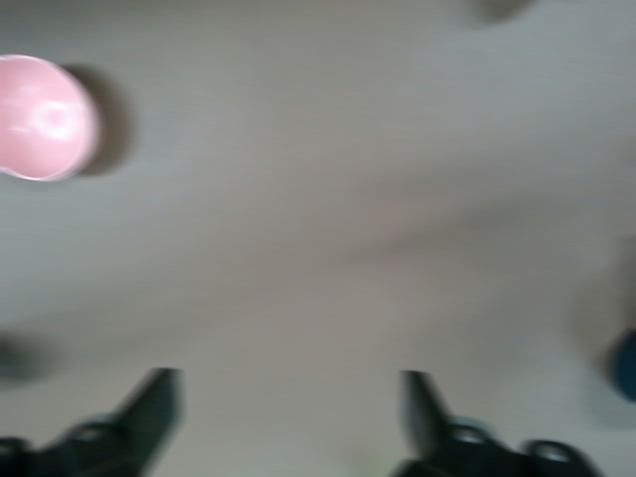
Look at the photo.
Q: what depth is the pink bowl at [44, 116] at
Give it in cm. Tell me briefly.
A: About 47.3cm.
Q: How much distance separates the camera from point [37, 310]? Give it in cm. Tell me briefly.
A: Close to 54.3cm.
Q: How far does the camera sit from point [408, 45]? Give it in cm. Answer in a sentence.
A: I'd say 48.4cm.
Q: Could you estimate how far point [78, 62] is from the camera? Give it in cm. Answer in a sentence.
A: Its depth is about 46.8cm.
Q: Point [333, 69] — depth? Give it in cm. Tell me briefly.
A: Roughly 48.7cm.
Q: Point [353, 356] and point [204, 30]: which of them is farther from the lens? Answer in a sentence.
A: The more distant is point [353, 356].
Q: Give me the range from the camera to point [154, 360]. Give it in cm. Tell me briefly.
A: About 57.1cm from the camera.
